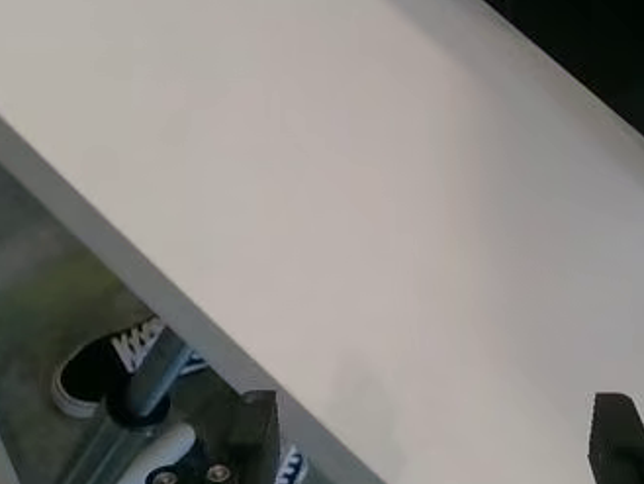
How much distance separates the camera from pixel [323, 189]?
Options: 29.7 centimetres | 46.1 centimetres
29.7 centimetres
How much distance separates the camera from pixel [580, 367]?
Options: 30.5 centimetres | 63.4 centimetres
30.5 centimetres
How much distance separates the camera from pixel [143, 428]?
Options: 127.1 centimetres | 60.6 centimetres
60.6 centimetres
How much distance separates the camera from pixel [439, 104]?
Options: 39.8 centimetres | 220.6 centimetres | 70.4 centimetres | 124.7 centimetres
39.8 centimetres
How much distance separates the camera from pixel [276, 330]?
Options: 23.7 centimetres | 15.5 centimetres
23.7 centimetres
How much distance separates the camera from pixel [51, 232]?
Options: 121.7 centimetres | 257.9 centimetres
121.7 centimetres
